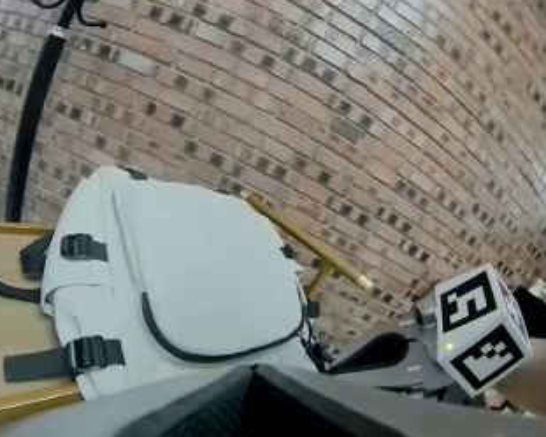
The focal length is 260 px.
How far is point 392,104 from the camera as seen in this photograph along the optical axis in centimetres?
87.2

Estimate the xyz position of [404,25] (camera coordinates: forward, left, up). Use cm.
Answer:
(78.7, -46.8, 68.4)

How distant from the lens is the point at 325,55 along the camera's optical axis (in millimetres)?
808

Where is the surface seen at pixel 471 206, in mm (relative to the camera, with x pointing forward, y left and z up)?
(1017, -859, 65)

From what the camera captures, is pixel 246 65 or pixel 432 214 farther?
pixel 432 214

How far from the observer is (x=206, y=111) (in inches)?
32.82

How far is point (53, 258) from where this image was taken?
0.777 ft

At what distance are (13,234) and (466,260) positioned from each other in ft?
5.059

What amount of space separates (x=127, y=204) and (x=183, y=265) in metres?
0.117

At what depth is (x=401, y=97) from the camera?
2.842ft

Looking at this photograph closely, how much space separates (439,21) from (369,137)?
539 millimetres

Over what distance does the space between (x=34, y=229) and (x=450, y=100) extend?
4.161 ft

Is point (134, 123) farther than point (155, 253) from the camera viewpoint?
Yes

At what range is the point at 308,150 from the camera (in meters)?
0.901

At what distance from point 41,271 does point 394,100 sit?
1.058 m

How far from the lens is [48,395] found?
6.34 inches

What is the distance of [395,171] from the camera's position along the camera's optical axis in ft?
3.107

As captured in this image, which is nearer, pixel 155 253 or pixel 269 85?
pixel 155 253

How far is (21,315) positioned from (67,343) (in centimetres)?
9.7

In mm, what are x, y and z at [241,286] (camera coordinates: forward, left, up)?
(368, 45, -98)

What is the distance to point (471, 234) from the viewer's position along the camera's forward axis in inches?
41.72
